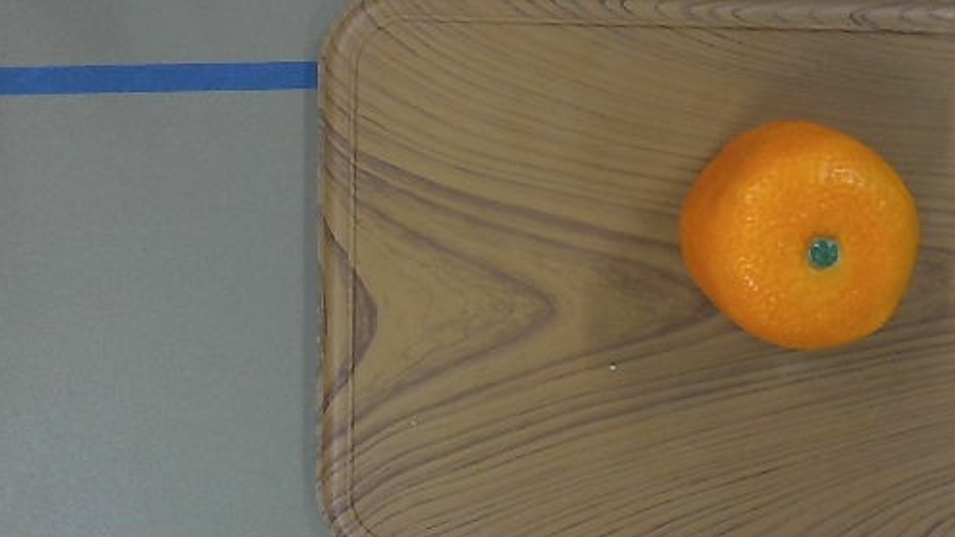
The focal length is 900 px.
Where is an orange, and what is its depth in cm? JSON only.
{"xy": [800, 220], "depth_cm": 28.6}
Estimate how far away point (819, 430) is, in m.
0.336
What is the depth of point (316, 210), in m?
0.334
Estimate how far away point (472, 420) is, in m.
0.335
